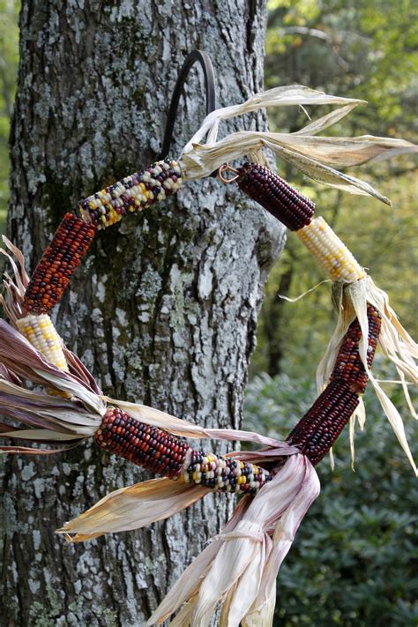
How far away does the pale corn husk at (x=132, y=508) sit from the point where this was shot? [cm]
105 centimeters

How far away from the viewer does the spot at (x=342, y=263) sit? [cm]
115 centimeters

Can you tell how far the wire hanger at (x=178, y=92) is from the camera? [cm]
116 centimeters

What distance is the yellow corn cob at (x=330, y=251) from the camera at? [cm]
115 centimeters

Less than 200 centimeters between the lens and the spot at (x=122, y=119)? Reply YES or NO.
YES

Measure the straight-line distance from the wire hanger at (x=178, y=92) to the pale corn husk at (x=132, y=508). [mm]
483 millimeters

